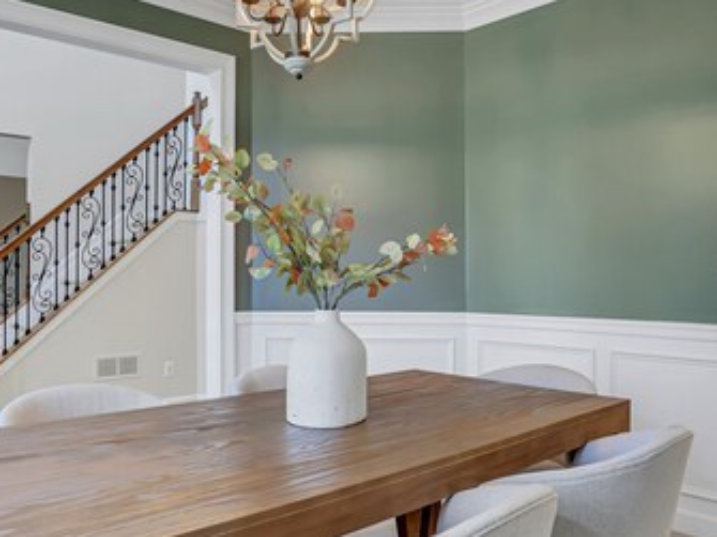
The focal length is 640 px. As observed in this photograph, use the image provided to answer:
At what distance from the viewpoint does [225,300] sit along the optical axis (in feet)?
12.3

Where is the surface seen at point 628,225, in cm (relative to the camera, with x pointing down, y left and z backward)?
(-21, -133, -329)

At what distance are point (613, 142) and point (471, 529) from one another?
112 inches

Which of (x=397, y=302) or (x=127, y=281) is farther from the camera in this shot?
(x=127, y=281)

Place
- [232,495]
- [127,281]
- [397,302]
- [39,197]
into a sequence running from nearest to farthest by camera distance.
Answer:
[232,495] < [397,302] < [127,281] < [39,197]

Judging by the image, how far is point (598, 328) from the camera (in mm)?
3371

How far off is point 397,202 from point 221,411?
223 centimetres

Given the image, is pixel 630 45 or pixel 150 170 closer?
pixel 630 45

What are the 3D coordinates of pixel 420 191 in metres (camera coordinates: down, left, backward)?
(-0.46, -0.36, -3.92)

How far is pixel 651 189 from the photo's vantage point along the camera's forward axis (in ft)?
10.5

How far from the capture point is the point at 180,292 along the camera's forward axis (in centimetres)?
534

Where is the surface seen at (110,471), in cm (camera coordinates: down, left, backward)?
(43, 53, -132)

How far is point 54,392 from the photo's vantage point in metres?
2.07

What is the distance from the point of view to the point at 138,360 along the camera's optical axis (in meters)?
5.07

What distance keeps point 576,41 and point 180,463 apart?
10.1ft

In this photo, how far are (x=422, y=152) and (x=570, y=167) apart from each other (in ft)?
2.84

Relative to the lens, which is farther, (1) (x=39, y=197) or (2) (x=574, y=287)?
(1) (x=39, y=197)

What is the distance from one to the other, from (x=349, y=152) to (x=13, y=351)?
114 inches

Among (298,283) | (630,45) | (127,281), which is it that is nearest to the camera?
(298,283)

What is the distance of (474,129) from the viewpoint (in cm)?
393

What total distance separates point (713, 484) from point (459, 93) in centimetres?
248

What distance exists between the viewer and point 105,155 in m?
6.82

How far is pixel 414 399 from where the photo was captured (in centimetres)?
219
